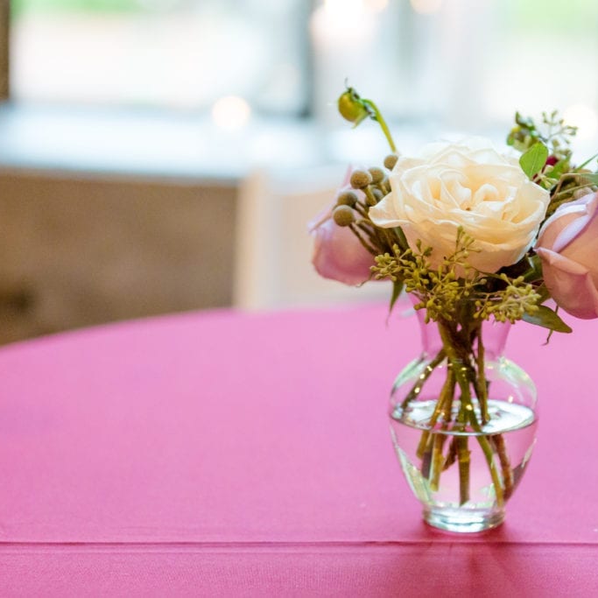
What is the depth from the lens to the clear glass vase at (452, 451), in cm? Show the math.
Opposite edges: (485, 322), (485, 531)
True span across the line of sight ≈ 11.1 cm
Span in the image = 531 − 322 = 209 px
Focal length ≈ 2050 px
Distance from the camera = focal length × true span / span in the image = 2050 × 11.1 / 209 = 108.9 cm
